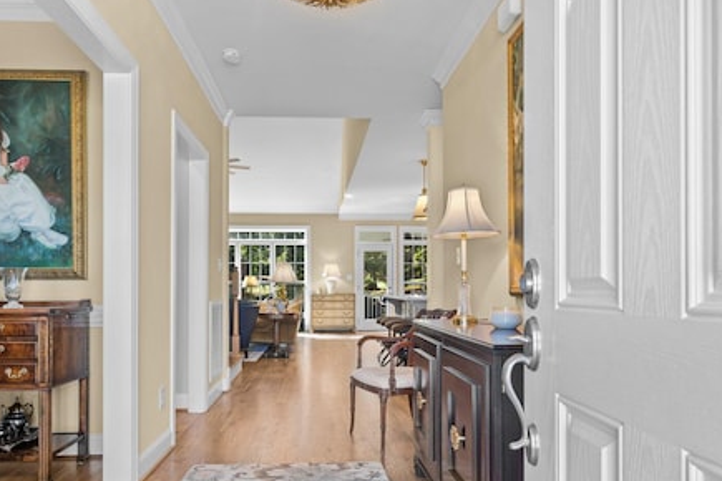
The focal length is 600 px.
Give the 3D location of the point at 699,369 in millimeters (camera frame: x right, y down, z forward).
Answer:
(337, 129, 600)

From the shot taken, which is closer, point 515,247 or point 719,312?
point 719,312

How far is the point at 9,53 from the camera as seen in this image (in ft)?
11.2

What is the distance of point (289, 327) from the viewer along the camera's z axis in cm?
812

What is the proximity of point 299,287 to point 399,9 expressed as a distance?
31.4ft

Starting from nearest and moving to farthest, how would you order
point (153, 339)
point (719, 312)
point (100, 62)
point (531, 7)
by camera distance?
1. point (719, 312)
2. point (531, 7)
3. point (100, 62)
4. point (153, 339)

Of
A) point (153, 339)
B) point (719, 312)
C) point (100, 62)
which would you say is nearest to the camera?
point (719, 312)

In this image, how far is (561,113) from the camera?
0.96 meters

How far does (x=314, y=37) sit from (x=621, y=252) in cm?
344

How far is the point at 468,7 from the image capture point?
3524 mm

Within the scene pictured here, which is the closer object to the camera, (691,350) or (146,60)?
(691,350)

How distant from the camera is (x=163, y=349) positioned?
3459mm

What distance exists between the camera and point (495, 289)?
3.26 metres

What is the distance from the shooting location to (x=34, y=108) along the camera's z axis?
3370 millimetres

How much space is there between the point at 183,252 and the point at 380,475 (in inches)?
99.3

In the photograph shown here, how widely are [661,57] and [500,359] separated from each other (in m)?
1.20

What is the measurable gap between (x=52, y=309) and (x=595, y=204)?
8.72 ft

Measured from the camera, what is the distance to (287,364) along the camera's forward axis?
24.2 feet

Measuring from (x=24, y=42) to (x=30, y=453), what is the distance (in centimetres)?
228

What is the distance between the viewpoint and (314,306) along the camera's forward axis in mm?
12502

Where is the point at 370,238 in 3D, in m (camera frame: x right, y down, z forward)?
(0.20, -0.04, 12.98)

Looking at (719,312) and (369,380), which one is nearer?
(719,312)

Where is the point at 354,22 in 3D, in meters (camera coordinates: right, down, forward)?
(-0.04, -1.30, 3.69)
